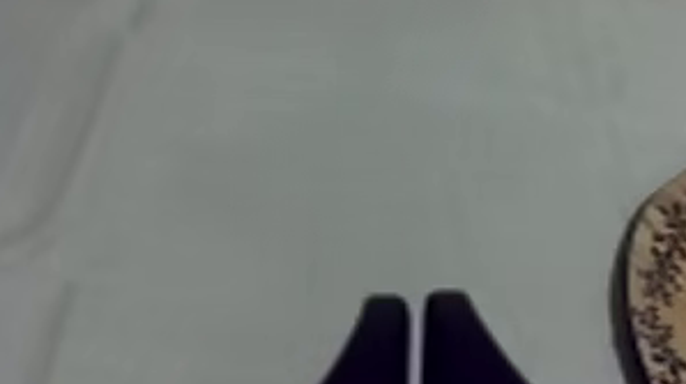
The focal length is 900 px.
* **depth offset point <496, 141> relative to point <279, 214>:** 7.6 cm
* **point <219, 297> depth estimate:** 35.6 cm
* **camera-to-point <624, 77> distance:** 55.6 cm
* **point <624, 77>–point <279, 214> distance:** 27.5 cm
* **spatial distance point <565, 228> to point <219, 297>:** 18.1 cm
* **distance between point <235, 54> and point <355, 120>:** 7.7 cm
